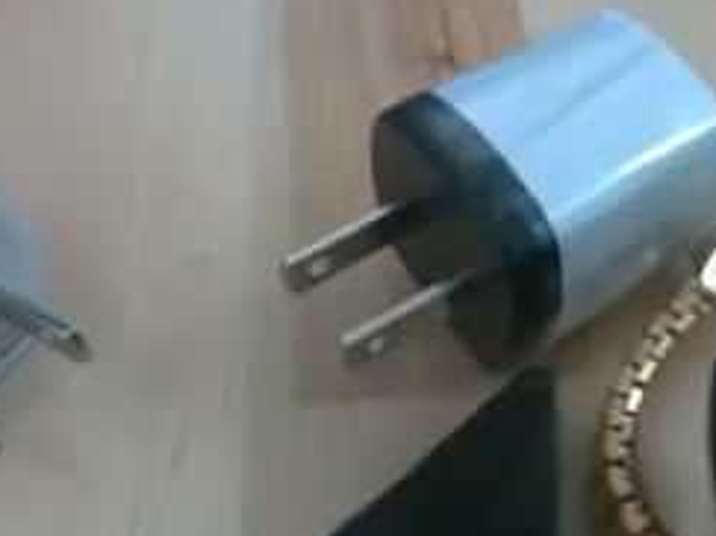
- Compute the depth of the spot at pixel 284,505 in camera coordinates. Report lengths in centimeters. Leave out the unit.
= 10.5
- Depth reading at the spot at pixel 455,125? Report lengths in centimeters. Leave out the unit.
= 9.5
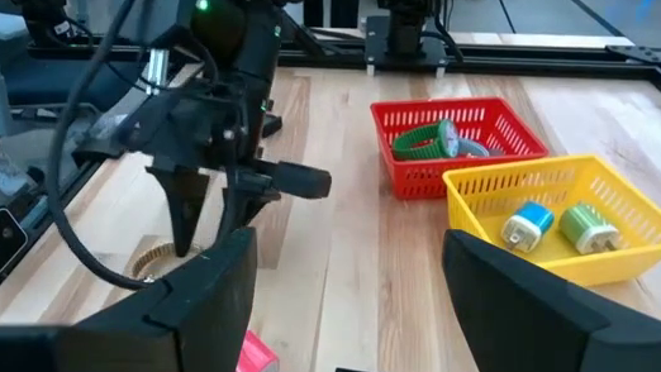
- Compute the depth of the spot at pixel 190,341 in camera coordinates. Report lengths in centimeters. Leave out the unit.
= 6.3
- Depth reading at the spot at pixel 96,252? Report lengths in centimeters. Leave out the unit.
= 36.6
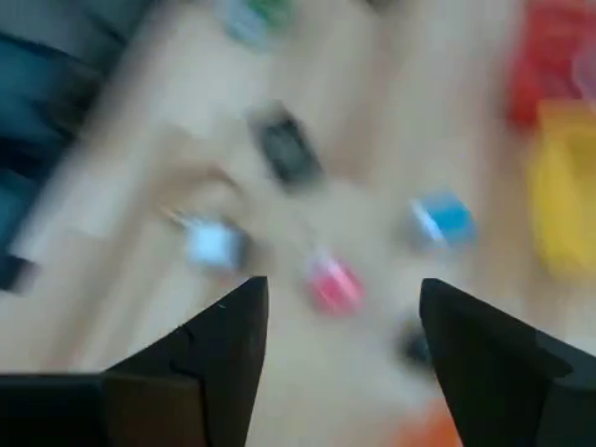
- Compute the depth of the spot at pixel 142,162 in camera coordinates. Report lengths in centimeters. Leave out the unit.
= 33.1
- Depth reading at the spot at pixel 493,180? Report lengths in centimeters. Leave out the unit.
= 33.2
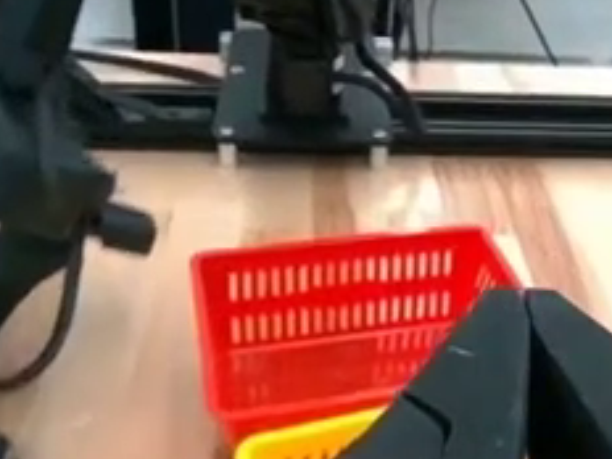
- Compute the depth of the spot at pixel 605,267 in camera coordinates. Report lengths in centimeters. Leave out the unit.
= 51.6
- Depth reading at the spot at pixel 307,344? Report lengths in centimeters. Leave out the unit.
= 45.3
